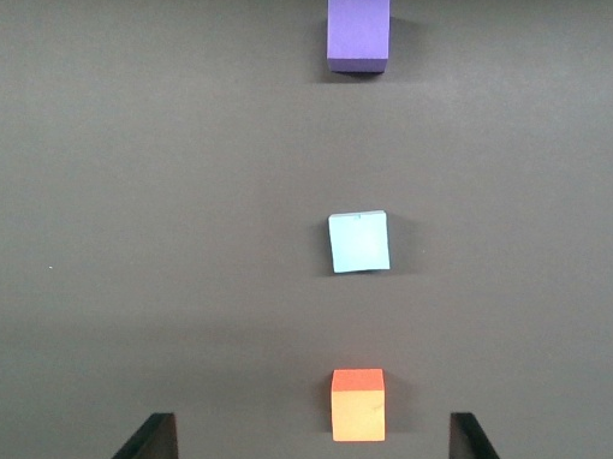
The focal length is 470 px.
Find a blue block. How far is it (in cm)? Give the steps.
Location: (359, 240)
Endpoints: (356, 213), (362, 272)
Size in the image = √((362 − 356)² + (272 − 213)²) = 59 px
Physical size ≈ 6.2 cm
Distance from the camera = focal length × physical size ÷ size in the image = 470 × 6.2 ÷ 59 = 49.4 cm
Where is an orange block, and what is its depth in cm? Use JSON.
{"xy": [359, 403], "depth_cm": 52.7}
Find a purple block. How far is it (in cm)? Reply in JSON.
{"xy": [359, 33], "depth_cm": 45.8}
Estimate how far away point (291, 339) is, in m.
0.583
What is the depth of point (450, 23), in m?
0.509
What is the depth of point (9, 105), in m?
0.550
